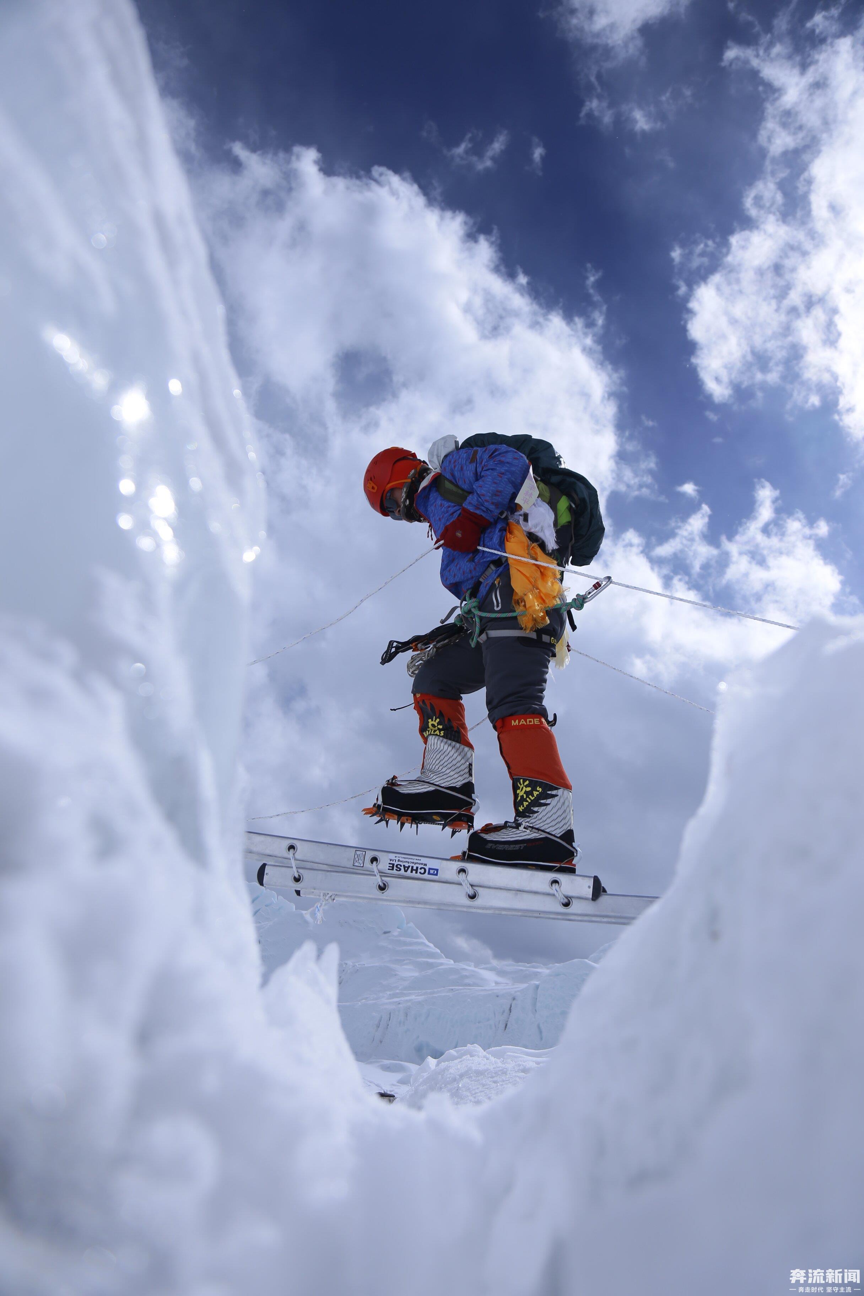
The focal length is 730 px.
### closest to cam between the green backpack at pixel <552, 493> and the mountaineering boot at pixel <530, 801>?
Closer: the mountaineering boot

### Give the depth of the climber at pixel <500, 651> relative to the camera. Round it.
The climber at pixel <500, 651> sits about 2.7 m away.

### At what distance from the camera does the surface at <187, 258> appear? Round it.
Close to 0.9 m.

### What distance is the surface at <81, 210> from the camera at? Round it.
Around 0.9 m.

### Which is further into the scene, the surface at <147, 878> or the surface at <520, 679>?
I think the surface at <520, 679>.

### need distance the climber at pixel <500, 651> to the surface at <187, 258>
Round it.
Around 1.9 m.

